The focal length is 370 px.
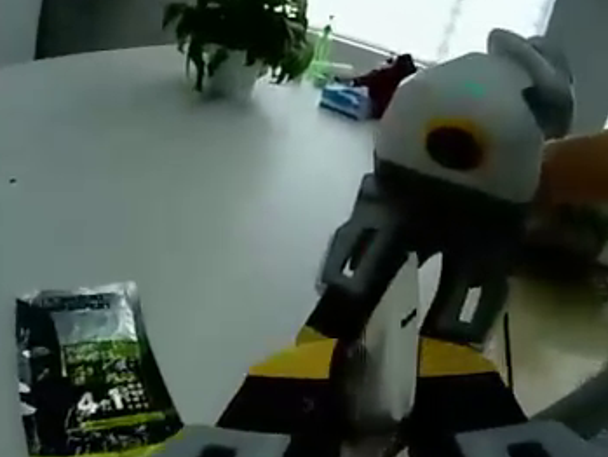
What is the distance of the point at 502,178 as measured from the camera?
0.448 feet

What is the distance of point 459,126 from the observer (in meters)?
0.129

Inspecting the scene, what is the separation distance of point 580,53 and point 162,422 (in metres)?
2.561

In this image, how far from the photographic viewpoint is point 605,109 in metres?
1.703

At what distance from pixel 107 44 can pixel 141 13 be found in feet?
1.514

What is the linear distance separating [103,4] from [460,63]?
130.19 inches

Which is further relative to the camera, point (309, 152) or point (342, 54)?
point (342, 54)

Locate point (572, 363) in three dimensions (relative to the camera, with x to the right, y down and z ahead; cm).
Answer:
(124.0, 72.4, 135.6)

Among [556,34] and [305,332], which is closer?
[305,332]

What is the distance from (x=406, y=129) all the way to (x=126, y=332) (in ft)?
0.838

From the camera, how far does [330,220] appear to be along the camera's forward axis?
1.633ft

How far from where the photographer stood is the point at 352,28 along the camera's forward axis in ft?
6.753

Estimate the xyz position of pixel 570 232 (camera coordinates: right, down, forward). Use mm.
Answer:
(1821, 97, 2073)

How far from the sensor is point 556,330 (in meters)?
1.555

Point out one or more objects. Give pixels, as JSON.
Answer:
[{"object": "pale tube", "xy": [371, 395]}]

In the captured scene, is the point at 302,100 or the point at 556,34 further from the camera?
the point at 556,34

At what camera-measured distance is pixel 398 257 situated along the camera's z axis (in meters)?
0.172

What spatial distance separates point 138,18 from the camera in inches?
90.95
